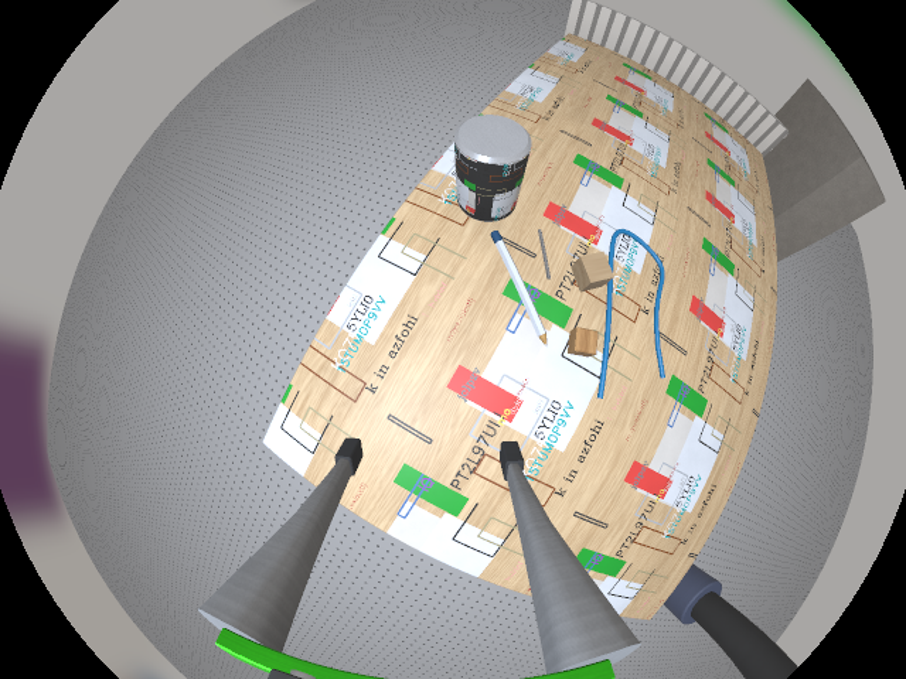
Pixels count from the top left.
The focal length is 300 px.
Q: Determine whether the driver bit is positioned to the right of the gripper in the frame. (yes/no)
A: yes
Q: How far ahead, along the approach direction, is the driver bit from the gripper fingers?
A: 8.9 in
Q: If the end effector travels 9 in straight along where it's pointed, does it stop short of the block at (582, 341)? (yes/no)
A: no
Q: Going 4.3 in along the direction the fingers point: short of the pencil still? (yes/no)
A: yes
